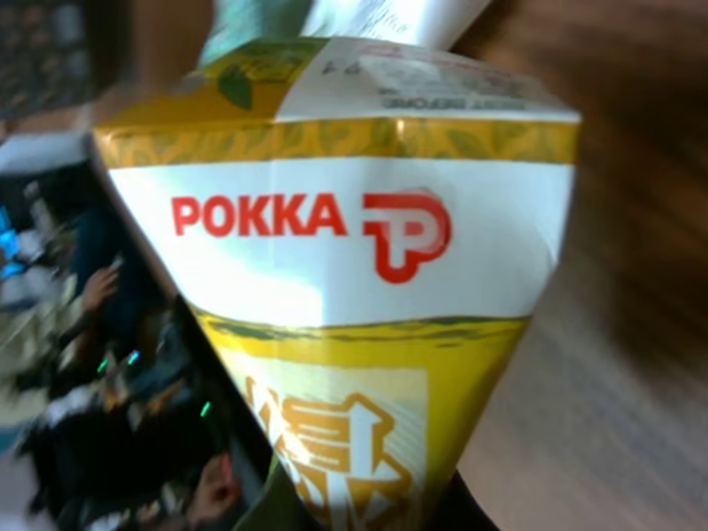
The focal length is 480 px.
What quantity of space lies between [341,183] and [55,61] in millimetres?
450

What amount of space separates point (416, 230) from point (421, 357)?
0.58 inches

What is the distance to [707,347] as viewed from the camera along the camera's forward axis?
117mm

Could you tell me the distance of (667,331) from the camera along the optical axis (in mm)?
124

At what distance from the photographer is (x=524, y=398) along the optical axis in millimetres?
172

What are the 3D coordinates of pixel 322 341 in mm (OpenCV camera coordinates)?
(-4, 9, 56)

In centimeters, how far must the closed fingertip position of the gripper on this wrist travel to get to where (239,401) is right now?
37.3

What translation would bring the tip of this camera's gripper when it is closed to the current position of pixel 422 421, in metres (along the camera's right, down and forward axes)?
(0.006, -0.016, -0.038)

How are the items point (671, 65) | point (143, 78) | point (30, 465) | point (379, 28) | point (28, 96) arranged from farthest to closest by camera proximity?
point (143, 78)
point (28, 96)
point (30, 465)
point (379, 28)
point (671, 65)

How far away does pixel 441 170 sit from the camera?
0.050 metres

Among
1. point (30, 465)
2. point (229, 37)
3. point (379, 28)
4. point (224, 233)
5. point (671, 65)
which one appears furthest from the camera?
point (30, 465)

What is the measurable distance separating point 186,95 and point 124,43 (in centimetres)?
45.9

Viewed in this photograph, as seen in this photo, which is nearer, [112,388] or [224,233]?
[224,233]

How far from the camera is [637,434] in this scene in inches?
5.47

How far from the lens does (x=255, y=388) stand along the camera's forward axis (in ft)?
0.204

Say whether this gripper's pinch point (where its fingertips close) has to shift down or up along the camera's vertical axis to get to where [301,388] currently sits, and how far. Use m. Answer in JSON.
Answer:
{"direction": "up", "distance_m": 0.019}

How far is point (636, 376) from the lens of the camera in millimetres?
135

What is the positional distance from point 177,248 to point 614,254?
0.118 meters

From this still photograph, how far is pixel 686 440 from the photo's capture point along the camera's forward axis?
0.128 m

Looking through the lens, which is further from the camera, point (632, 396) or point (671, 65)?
point (632, 396)

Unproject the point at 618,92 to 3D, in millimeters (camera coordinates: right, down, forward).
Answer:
(67, -44, 118)

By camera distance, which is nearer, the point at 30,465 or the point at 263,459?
the point at 30,465

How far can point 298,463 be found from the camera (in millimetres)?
62

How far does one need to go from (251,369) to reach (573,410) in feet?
0.434

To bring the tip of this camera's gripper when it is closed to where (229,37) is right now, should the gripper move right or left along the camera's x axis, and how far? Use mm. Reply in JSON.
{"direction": "left", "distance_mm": 59}

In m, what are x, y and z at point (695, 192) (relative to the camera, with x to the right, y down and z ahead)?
(0.081, -0.017, 0.110)
